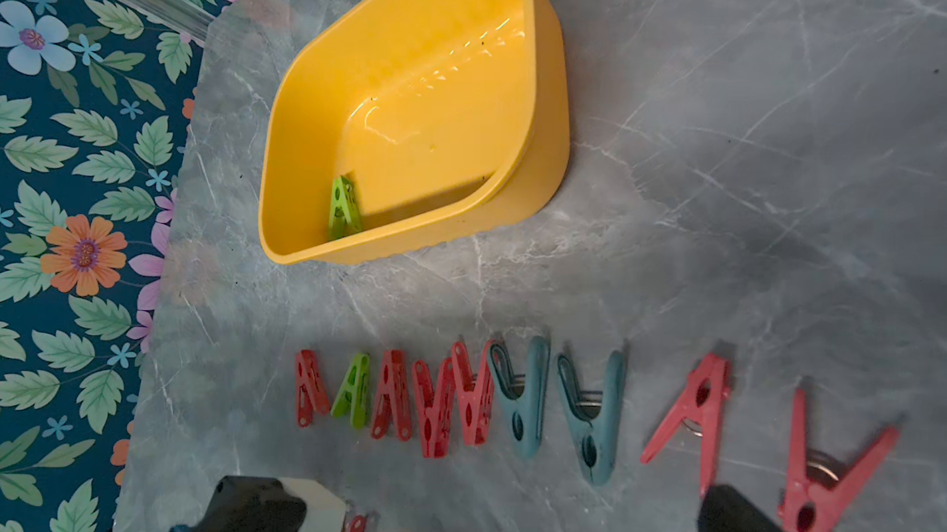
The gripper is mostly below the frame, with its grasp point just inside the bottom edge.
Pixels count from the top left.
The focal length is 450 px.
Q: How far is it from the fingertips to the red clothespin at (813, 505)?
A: 14.9 centimetres
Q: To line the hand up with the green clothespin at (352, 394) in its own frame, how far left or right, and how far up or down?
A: Left 8.7 centimetres, then down 14.1 centimetres
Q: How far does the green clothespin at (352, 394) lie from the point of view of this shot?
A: 32.5 centimetres
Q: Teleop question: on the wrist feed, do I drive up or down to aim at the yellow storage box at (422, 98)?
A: Up
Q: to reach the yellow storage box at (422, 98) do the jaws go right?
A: No
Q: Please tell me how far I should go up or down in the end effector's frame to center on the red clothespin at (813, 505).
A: Down 6.4 centimetres
